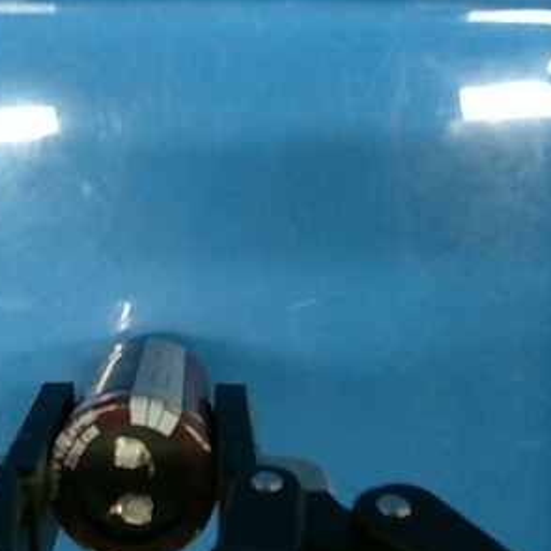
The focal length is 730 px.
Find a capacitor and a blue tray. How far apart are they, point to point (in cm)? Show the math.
Capacitor: at (133, 488), depth ≈ 12.6 cm
Blue tray: at (415, 135), depth ≈ 17.9 cm
Difference across the image ≈ 9.3 cm
Depth difference = 17.9 − 12.6 = 5.3 cm
Straight-line distance = √(difference across the image² + depth difference²) = √(9.3² + 5.3²) = 10.7 cm
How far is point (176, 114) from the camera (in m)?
0.18
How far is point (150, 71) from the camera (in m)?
0.18
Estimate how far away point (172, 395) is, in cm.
13.4
